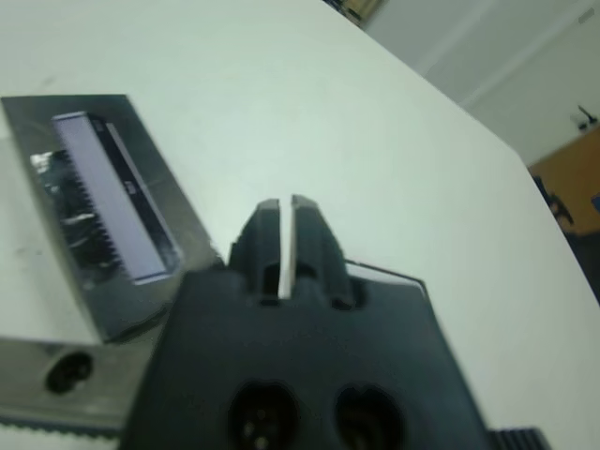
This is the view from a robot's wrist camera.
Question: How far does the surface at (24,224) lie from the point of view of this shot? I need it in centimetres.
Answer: The camera is separated from the surface at (24,224) by 11.9 centimetres.

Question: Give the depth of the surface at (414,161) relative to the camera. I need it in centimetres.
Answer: Judging by eye, the surface at (414,161) is 36.8 centimetres from the camera.

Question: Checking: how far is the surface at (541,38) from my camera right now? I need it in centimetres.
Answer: The surface at (541,38) lies at roughly 212.7 centimetres from the camera.

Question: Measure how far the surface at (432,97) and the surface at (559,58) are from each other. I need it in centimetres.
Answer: The distance from the surface at (432,97) to the surface at (559,58) is 256.5 centimetres.

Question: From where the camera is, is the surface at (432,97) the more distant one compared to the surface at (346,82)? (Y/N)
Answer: Y

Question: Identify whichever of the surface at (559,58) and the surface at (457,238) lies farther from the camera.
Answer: Comparing the surface at (559,58) with the surface at (457,238), the object at greater depth is the surface at (559,58).

